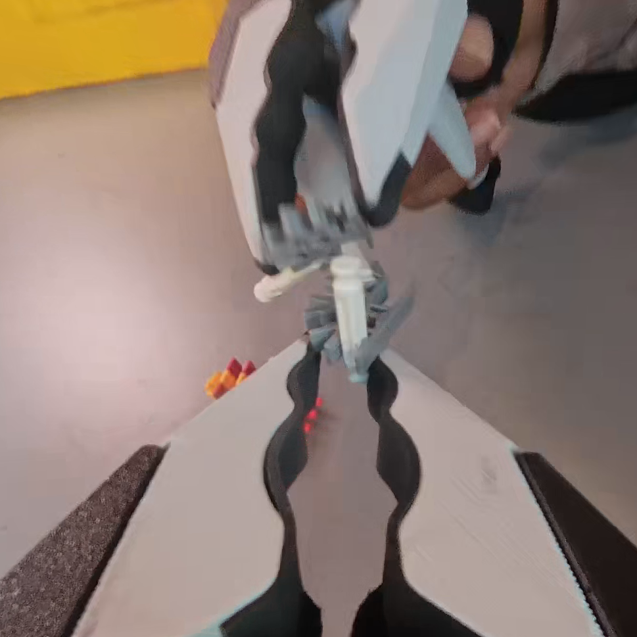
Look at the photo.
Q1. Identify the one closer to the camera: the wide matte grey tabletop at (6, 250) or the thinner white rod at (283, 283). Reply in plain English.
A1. I'd say the thinner white rod.

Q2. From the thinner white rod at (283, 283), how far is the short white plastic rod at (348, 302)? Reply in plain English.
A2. That's roughly 2.0 cm.

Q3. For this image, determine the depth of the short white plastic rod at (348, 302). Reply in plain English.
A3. It's 12.6 cm away.

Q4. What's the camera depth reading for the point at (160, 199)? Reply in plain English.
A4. I'd estimate 35.7 cm.

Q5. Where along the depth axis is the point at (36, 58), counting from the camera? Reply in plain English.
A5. Its depth is about 47.9 cm.

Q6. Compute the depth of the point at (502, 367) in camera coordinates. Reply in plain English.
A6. The depth is 21.3 cm.

